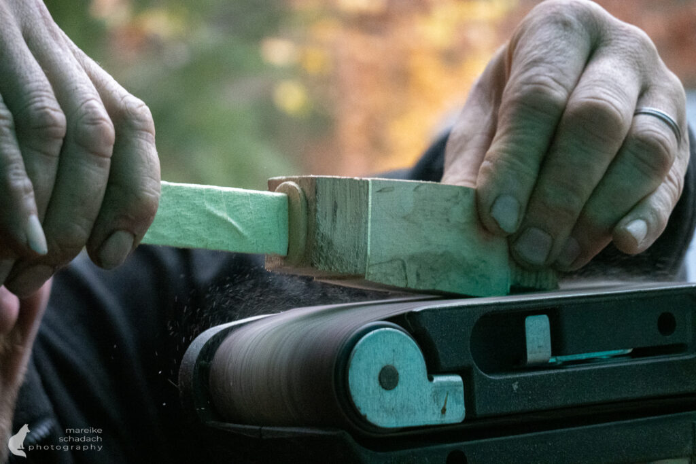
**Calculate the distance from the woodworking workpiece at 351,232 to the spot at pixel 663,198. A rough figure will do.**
13 cm or so.

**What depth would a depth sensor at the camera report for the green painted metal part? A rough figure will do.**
Approximately 31 cm.

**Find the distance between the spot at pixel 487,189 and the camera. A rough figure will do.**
It's about 40 cm away.

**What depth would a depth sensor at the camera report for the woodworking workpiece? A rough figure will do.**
Depth: 37 cm.

